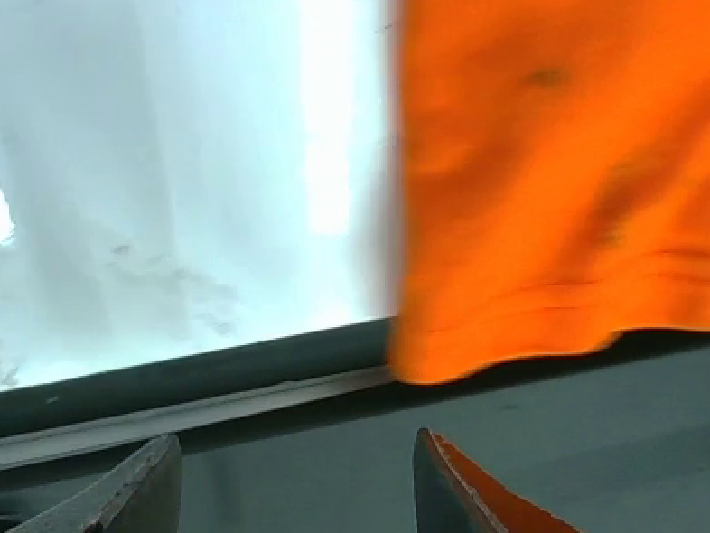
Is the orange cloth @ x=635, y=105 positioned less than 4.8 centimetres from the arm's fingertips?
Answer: no
